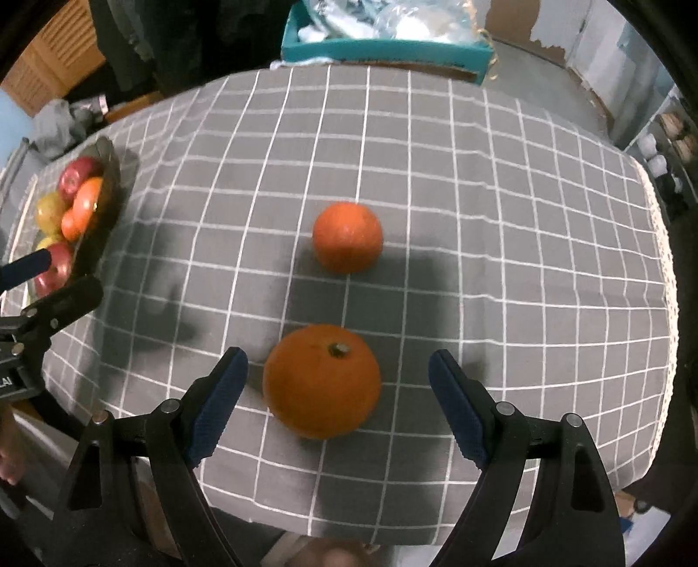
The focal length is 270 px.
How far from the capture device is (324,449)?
146mm

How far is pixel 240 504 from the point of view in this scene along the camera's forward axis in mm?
128

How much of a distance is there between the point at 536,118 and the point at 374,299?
0.860ft

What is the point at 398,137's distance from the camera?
21.0 centimetres

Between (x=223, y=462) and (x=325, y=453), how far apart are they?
7.4 centimetres

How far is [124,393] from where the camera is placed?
0.149 metres

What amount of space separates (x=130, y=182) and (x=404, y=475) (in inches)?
15.23

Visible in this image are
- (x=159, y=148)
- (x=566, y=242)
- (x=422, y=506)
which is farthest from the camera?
(x=159, y=148)

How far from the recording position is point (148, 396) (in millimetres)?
155

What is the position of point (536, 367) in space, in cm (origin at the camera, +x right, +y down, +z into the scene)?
(15.0, 6.4, 15.4)

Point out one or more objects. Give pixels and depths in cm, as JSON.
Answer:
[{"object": "smaller orange", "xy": [348, 238], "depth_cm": 15.3}]

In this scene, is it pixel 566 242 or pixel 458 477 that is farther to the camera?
pixel 566 242

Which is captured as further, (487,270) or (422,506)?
(487,270)

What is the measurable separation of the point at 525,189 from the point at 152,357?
346 mm

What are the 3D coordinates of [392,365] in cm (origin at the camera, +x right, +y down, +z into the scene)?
(3.6, 5.4, 16.7)

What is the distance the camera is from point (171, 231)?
0.190 m

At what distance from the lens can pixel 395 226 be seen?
0.195m

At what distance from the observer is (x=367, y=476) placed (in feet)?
0.447
